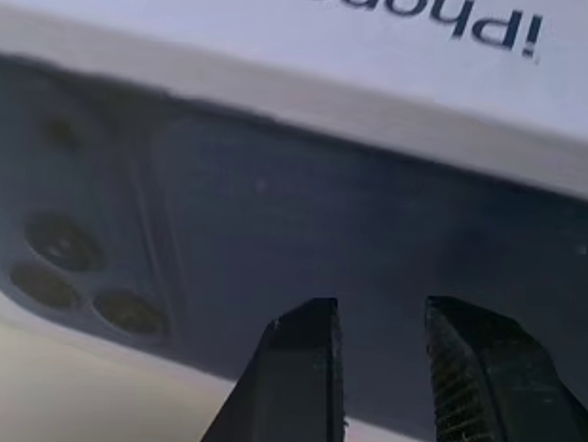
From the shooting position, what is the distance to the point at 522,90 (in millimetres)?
79

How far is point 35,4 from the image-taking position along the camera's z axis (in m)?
0.091

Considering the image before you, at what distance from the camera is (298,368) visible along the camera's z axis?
7.4 cm

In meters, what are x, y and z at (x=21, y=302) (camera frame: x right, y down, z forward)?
(-0.057, 0.017, 0.159)

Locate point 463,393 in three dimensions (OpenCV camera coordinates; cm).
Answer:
(1.7, 1.8, 7.5)

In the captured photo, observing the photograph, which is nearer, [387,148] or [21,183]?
[387,148]

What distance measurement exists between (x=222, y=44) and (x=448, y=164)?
0.029m

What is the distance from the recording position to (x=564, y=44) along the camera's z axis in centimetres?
8.3

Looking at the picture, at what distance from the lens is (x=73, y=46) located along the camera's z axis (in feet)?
0.304

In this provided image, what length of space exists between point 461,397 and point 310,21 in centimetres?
4.5

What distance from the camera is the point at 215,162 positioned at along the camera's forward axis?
0.099 metres

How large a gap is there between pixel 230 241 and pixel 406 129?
38 millimetres

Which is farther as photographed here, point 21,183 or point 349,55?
point 21,183

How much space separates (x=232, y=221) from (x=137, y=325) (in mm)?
51

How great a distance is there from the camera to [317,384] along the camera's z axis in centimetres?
7.2

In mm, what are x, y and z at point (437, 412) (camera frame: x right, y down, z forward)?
(16, 22, 85)

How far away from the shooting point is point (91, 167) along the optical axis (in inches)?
4.31

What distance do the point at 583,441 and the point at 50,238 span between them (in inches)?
3.84

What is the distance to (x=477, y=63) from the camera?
0.082 metres
